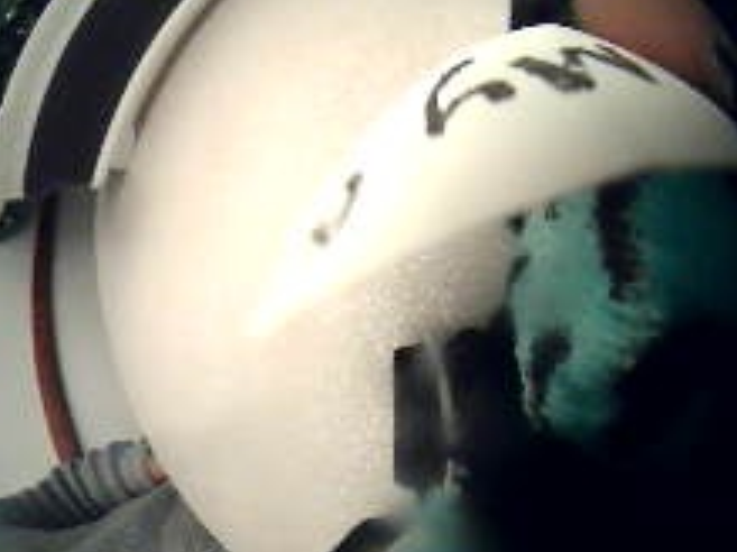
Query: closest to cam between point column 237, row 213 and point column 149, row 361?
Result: Point column 237, row 213.
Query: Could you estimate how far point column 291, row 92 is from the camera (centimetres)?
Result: 7.7cm.
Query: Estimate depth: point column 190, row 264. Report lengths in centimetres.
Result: 10.4cm.
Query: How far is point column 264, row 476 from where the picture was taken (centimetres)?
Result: 8.5cm.
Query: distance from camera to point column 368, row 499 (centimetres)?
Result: 6.4cm.
